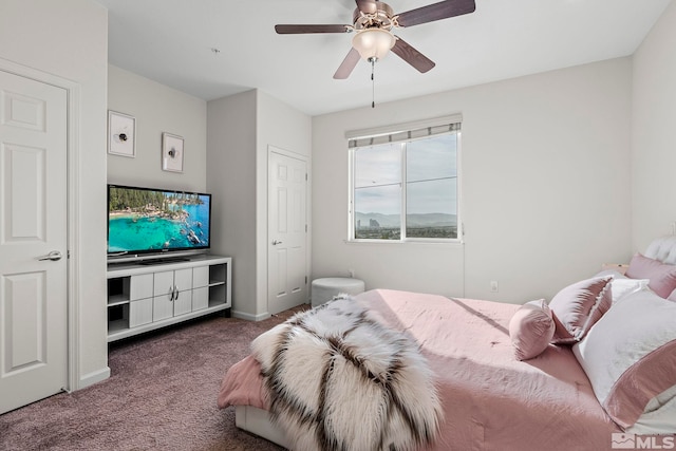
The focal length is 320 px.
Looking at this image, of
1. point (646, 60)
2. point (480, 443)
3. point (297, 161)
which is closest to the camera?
point (480, 443)

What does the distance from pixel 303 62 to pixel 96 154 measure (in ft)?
6.43

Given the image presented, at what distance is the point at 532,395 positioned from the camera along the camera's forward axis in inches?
47.4

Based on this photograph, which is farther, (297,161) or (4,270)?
(297,161)

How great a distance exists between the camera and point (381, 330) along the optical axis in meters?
1.71

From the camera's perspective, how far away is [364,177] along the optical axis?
4.48 m

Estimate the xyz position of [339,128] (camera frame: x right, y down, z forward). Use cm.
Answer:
(2, -138, 450)

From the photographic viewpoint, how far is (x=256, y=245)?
372 centimetres

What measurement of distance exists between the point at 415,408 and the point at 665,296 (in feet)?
4.86

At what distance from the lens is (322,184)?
462cm

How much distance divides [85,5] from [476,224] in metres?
3.97

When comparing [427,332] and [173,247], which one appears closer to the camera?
[427,332]

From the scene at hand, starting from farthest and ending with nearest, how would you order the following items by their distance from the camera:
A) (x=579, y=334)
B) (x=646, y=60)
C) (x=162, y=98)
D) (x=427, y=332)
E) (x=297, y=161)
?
(x=297, y=161)
(x=162, y=98)
(x=646, y=60)
(x=427, y=332)
(x=579, y=334)

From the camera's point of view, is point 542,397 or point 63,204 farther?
point 63,204

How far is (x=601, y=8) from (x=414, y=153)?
2.14m

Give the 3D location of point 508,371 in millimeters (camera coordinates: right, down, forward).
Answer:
(746, 637, 1382)

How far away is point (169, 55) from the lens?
2.99 meters

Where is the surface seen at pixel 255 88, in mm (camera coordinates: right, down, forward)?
(-968, -1602, 3689)

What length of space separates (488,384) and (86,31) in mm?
3273

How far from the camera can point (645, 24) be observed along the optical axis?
249 cm

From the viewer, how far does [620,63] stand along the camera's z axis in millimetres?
2994

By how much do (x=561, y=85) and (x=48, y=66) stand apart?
171 inches

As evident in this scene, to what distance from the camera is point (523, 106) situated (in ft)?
11.1
